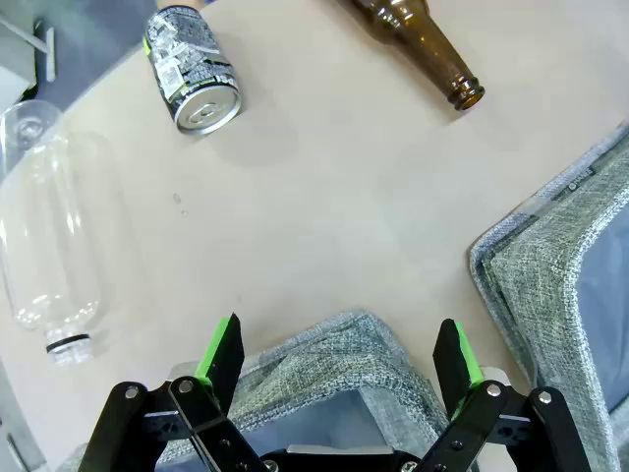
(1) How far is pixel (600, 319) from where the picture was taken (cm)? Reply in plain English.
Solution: That's 19.9 cm.
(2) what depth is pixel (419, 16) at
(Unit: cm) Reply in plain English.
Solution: 20.9 cm, roughly.
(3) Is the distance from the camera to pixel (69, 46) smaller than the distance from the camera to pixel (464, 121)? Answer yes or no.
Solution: No.
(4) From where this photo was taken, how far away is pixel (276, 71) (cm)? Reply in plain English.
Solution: Somewhere near 26.3 cm.
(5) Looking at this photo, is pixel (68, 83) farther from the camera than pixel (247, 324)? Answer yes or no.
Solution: Yes.
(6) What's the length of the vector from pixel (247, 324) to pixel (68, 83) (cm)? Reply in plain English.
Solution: Looks like 150.3 cm.
